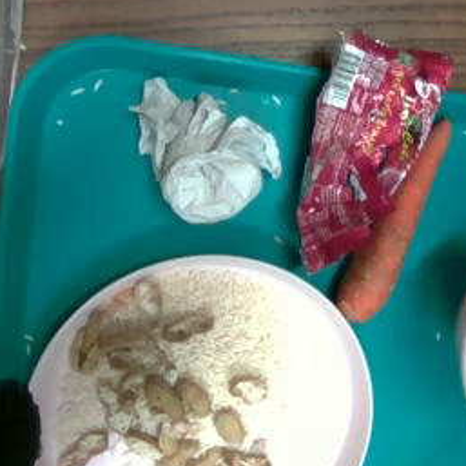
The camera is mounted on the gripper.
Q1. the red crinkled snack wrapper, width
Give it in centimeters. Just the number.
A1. 6

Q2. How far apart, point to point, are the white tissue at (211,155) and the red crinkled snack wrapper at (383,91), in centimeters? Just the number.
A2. 10

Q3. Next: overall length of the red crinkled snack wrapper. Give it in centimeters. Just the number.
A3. 13

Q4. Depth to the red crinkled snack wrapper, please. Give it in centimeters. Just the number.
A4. 32

